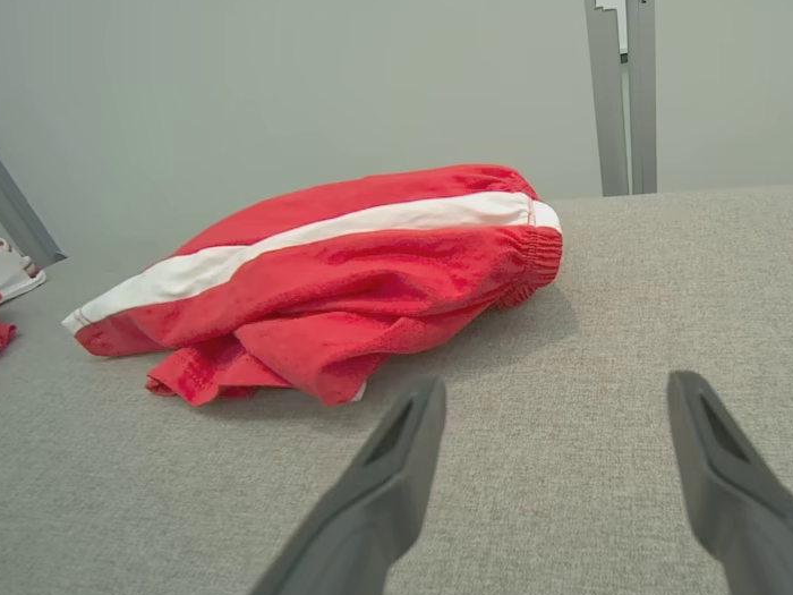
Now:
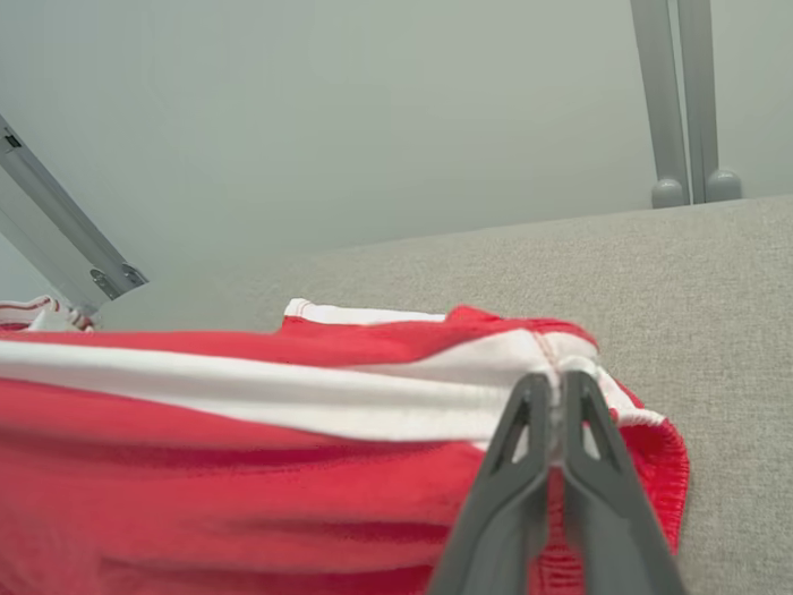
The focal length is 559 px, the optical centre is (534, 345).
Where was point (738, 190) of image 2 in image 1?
hidden
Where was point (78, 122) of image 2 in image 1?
[35, 103]
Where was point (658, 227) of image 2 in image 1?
[611, 202]
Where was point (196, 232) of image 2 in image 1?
[143, 225]
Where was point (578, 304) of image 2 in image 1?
hidden
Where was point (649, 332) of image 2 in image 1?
[607, 261]
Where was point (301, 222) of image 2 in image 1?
hidden
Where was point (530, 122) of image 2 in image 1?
[491, 138]
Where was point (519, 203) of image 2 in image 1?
hidden
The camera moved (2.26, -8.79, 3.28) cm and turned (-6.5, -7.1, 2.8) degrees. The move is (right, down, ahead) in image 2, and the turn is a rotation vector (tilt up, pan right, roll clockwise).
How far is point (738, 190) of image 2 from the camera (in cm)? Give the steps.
In image 1: hidden, so can't triangulate
Depth ≈ 67.4 cm
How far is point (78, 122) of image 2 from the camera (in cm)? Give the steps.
In image 1: (35, 103)
Lens distortion: too large to triangulate
Depth ≈ 82.3 cm
